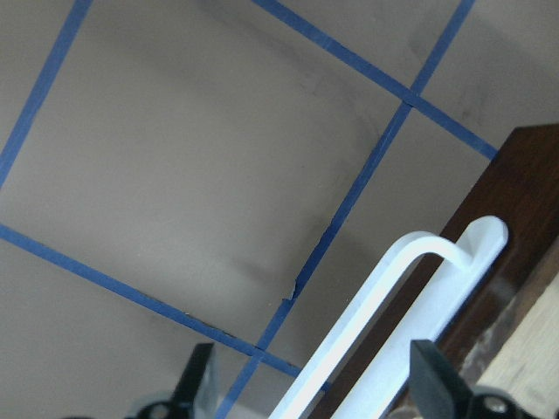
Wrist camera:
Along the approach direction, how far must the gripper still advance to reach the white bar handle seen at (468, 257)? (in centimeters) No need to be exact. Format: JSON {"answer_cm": 2}
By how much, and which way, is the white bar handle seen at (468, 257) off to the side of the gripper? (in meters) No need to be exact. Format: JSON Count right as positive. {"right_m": 0.07}
